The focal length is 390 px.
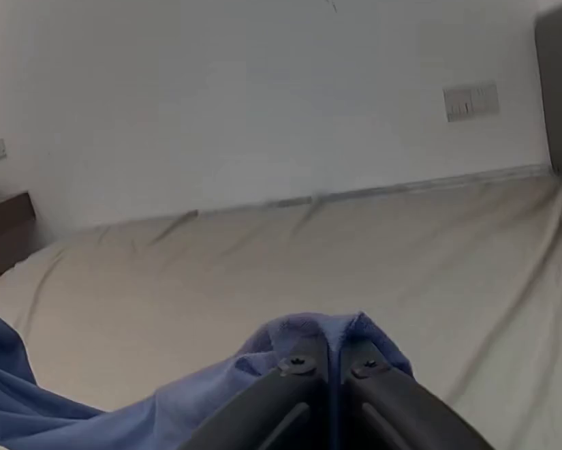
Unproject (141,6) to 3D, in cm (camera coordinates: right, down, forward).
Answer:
(-54.5, -78.4, 122.8)

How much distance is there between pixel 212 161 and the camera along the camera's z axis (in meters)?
1.377

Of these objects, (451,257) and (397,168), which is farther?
(397,168)

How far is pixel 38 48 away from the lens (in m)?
1.405

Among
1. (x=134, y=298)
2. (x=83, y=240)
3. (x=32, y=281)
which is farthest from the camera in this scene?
(x=83, y=240)

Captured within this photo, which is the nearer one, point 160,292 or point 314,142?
point 160,292

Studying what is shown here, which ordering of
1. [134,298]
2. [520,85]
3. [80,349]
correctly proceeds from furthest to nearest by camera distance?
[520,85] > [134,298] > [80,349]

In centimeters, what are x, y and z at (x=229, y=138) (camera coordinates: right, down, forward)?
(-18.3, -30.0, 132.7)

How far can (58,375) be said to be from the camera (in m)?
0.628

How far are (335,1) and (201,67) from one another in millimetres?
512

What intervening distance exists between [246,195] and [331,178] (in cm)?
31.4

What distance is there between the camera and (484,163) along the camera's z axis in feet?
3.717

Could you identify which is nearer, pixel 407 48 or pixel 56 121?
pixel 407 48

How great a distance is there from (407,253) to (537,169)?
2.194 feet

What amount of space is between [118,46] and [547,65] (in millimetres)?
1496

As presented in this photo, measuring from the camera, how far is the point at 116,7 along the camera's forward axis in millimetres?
1253

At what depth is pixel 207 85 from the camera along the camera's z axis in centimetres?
127.7

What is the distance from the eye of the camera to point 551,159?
1.016 m

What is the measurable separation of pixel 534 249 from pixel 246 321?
56.2 centimetres

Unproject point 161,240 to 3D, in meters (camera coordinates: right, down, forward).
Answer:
(-0.400, 0.056, 1.259)

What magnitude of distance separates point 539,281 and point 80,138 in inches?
65.75

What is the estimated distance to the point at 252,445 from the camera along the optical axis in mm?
67

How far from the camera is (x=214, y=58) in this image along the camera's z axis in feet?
4.052
